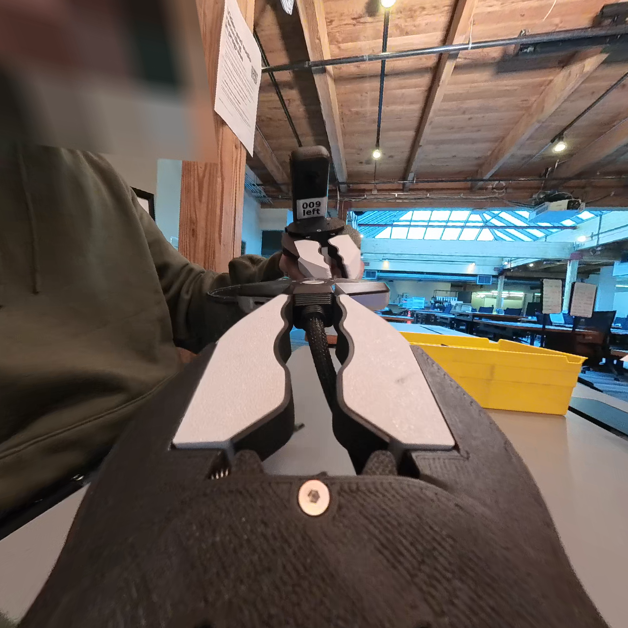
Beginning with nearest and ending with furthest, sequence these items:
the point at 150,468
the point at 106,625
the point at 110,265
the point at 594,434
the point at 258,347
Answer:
the point at 106,625 → the point at 150,468 → the point at 258,347 → the point at 110,265 → the point at 594,434

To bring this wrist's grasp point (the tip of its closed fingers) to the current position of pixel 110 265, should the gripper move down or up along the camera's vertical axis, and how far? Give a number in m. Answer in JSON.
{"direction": "up", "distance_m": 0.049}

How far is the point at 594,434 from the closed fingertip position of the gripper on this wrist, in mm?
502

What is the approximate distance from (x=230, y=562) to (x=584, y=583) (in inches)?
9.96

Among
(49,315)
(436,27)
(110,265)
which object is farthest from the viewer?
(436,27)

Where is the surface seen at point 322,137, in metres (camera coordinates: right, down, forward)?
(0.142, -2.793, 4.162)

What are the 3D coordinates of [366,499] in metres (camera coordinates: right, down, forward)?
(0.010, 0.035, 0.050)

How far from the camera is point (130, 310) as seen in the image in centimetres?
32.7

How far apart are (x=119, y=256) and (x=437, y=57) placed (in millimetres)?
3838

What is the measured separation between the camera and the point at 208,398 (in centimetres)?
7.4

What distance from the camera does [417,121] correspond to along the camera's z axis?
366.5 cm

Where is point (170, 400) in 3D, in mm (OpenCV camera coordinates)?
(-40, 24, 73)

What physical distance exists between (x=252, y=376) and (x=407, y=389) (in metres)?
0.046

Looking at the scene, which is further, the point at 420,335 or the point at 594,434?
the point at 420,335

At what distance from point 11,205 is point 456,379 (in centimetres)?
58.2

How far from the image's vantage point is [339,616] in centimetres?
3.8

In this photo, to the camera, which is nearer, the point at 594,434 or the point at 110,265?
the point at 110,265

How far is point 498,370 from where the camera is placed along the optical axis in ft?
1.431

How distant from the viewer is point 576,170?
4.085 m

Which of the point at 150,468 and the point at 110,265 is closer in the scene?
the point at 150,468

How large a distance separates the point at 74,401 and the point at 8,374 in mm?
57

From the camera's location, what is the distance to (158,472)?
0.057 meters

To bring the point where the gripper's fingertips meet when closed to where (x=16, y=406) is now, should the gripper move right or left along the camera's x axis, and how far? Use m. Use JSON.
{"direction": "left", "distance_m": 0.235}

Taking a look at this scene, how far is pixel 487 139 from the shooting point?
3.937m

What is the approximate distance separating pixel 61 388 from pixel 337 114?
4.176m

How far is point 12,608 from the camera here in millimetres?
129

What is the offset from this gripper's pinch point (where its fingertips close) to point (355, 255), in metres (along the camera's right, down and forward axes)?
(0.043, -0.052, 0.125)
